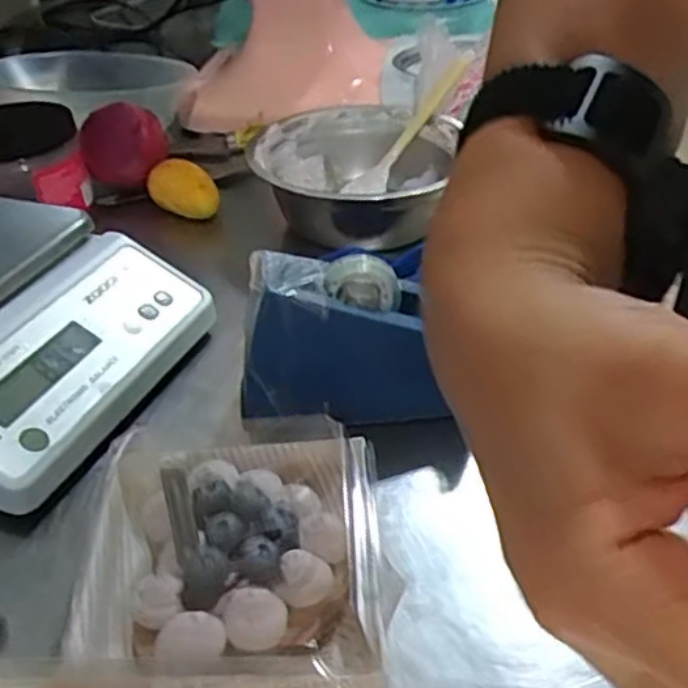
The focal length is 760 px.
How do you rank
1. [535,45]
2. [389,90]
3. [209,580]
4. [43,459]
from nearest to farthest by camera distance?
[535,45] < [209,580] < [43,459] < [389,90]

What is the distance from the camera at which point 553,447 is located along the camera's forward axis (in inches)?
5.67

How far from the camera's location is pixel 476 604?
0.341 m

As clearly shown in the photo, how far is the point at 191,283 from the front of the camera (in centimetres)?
51.0

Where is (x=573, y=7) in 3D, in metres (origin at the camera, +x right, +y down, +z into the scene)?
(0.070, -0.102, 0.231)

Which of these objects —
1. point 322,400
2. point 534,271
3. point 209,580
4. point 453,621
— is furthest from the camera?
point 322,400

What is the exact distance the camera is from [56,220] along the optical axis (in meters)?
0.527

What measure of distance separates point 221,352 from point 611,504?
393mm

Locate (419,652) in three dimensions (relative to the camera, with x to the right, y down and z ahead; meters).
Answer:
(0.032, 0.131, 0.322)

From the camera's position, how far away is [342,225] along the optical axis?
1.909ft

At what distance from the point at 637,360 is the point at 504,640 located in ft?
0.727

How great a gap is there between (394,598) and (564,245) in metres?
0.206

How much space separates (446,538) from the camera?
373 millimetres

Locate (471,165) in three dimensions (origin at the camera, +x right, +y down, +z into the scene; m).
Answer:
(0.035, -0.049, 0.207)

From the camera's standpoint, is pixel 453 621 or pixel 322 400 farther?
pixel 322 400

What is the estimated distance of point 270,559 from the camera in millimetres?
305

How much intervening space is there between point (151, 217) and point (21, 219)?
0.169m

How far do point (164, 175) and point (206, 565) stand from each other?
43.6 cm

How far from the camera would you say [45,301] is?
0.460 meters

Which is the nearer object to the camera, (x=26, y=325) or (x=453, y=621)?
(x=453, y=621)

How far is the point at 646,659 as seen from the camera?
12.8 cm

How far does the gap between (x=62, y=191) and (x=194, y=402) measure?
28.2 centimetres
